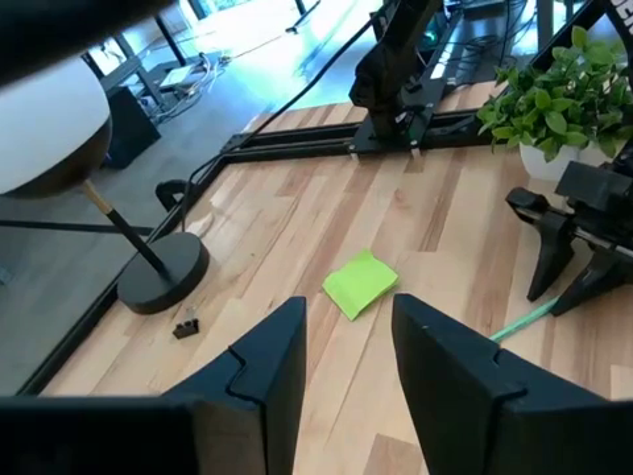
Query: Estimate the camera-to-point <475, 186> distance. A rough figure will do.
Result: ~58 centimetres
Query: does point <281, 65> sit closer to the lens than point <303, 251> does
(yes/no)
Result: No
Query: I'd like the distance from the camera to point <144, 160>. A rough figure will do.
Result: ~336 centimetres
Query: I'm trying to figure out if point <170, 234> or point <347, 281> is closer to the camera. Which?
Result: Point <347, 281>
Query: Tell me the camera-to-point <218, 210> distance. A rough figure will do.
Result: ~78 centimetres
